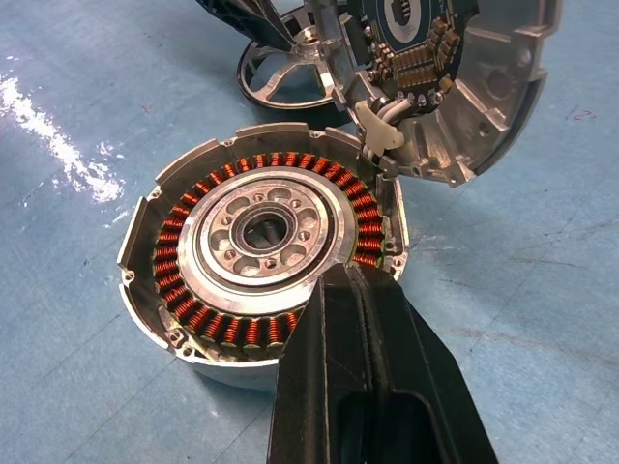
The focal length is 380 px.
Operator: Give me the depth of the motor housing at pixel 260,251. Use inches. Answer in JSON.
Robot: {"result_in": 5.0}
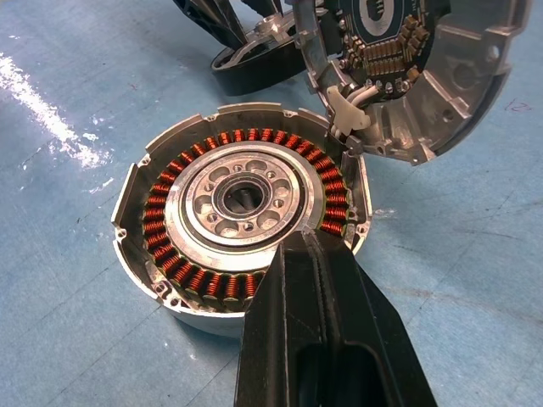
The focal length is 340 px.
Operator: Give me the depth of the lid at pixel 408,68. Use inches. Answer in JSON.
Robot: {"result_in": 3.9}
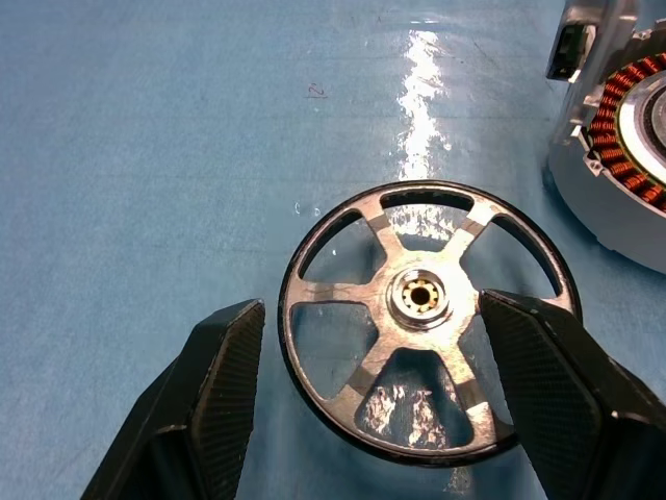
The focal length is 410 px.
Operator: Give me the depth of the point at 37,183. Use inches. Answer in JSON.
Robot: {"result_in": 7.4}
